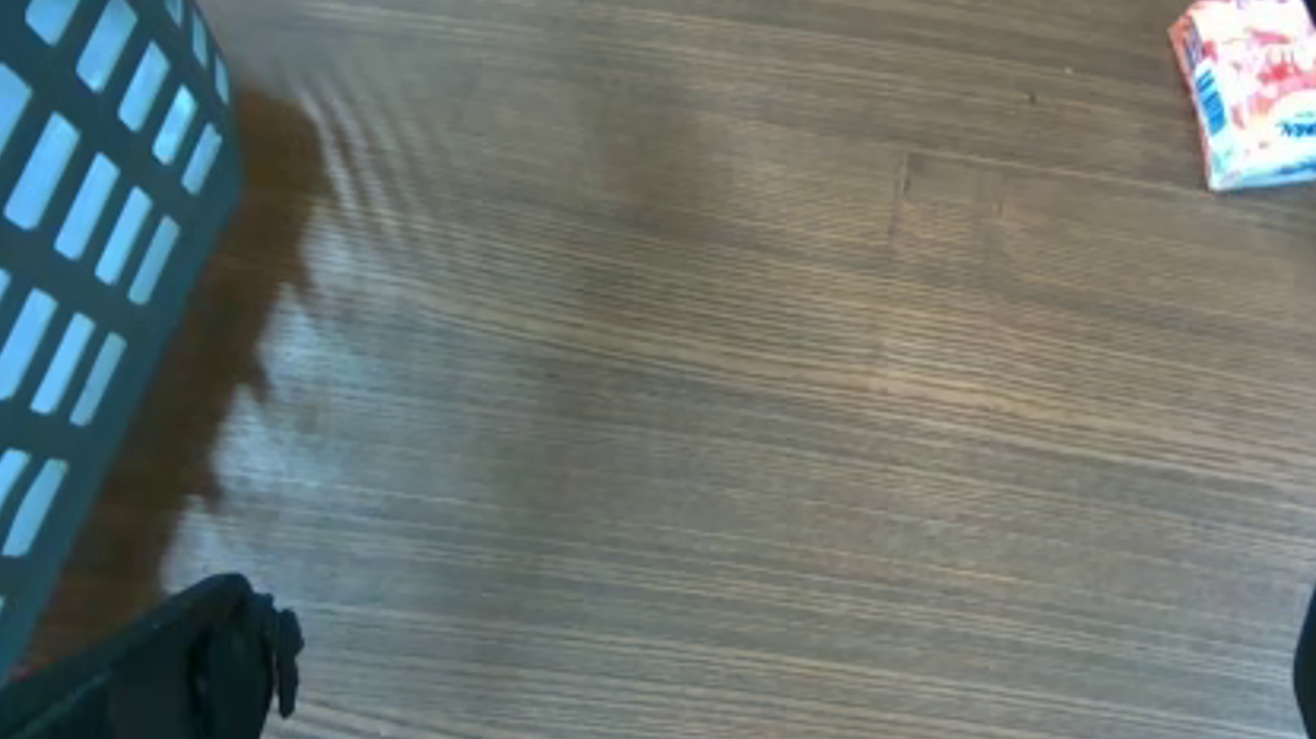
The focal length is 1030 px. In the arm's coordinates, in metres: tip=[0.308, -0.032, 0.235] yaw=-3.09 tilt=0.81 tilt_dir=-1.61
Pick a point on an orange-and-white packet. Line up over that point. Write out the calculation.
Orange-and-white packet: at (1282, 131)
Going straight down, the gripper lands at: (702, 639)
Error right in the image ≈ 0.202 m
Error up in the image ≈ 0.175 m
Image right, in the arm's axes = (cos(yaw), sin(yaw)) = (cos(-3.09), sin(-3.09)) = (-0.999, -0.052)
Image up, in the arm's axes = (-sin(yaw), cos(yaw)) = (0.052, -0.999)
Move = error right · image right + error up · image up = 0.202 · (-0.999, -0.052) + 0.175 · (0.052, -0.999) = (-0.193, -0.185) m
Target = tip + move = (0.308, -0.032) + (-0.193, -0.185) = (0.115, -0.217) m
Length of the move = √((-0.193)² + (-0.185)²) = 0.267 m
Lined up before moving (within 0.02 m)? 0.267 ≥ 0.02, so no
